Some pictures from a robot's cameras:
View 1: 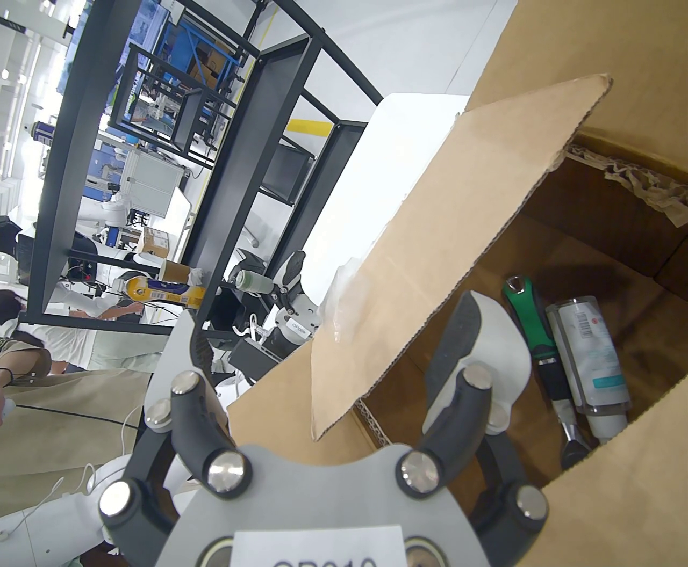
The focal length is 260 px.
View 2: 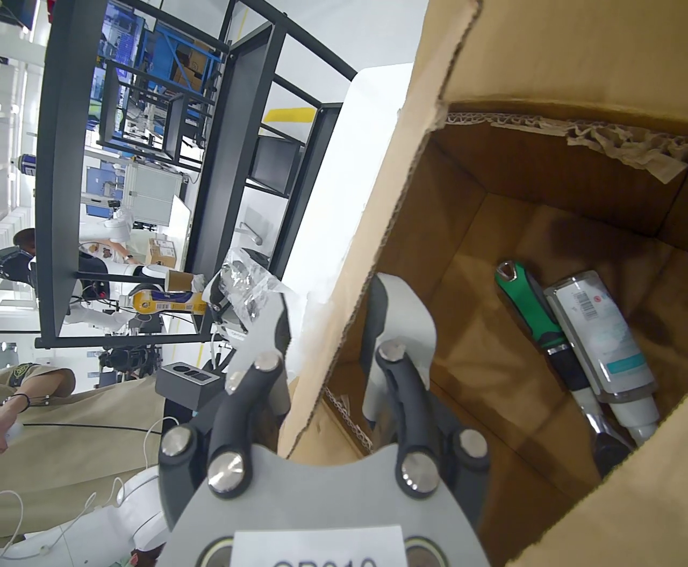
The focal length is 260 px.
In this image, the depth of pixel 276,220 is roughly 1754 mm.
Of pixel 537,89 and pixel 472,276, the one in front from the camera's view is pixel 537,89.
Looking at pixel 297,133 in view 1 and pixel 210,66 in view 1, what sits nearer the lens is pixel 297,133 in view 1.
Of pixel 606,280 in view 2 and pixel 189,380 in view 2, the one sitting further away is pixel 189,380 in view 2.
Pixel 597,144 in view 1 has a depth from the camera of 124 mm.
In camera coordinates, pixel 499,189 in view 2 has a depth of 245 mm.
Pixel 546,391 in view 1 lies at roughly 236 mm from the camera.
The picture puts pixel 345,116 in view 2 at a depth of 465 mm.
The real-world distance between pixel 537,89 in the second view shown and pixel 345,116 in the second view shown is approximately 432 mm.
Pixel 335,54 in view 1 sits 530 mm from the camera.
